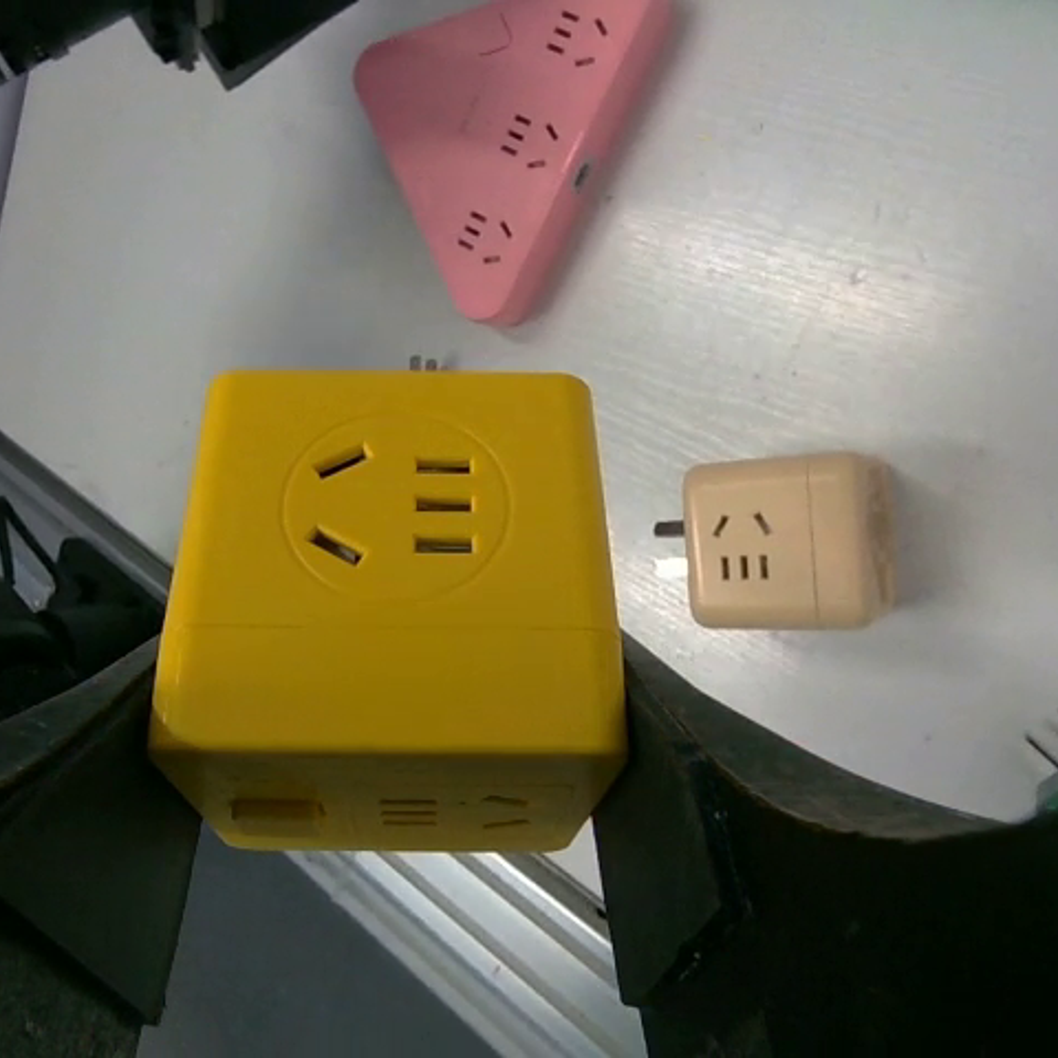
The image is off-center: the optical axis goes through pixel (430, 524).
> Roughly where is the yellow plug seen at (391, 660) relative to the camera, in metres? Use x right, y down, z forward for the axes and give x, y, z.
(-0.005, 0.017, 0.106)
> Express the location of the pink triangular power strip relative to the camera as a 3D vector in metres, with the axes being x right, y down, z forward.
(0.028, -0.175, 0.359)
